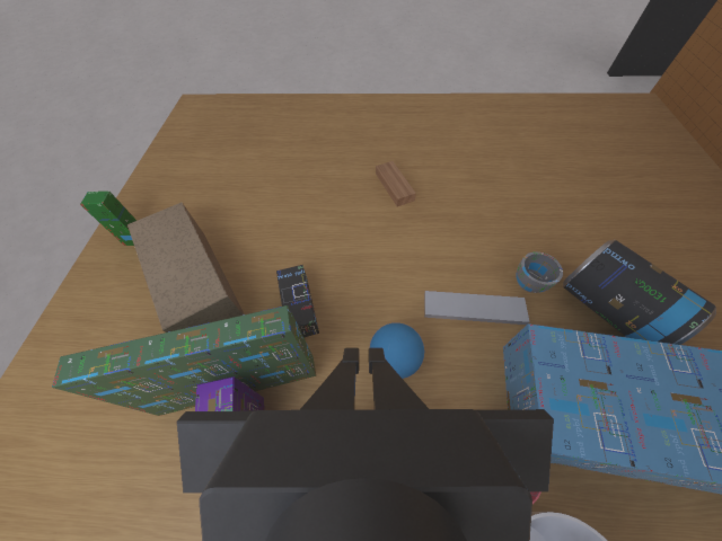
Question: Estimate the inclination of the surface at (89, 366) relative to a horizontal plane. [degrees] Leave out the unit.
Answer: 0

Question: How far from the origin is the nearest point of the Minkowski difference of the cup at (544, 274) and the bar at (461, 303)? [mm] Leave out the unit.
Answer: 12

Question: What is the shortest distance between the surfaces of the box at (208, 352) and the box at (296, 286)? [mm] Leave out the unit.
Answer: 24

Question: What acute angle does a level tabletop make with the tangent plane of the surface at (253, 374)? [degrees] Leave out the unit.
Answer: 90

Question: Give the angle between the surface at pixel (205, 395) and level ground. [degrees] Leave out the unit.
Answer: 0

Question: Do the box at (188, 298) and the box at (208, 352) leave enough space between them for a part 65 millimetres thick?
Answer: no

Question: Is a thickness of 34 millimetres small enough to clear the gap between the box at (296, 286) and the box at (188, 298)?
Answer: yes

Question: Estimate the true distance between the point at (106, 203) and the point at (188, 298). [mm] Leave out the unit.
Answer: 182

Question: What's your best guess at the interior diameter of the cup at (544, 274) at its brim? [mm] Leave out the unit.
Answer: 40

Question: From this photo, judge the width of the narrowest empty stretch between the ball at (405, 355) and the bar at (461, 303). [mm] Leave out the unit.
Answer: 38

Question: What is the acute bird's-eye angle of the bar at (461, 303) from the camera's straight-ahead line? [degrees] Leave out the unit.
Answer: 83

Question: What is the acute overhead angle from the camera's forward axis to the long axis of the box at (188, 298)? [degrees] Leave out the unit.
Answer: 31

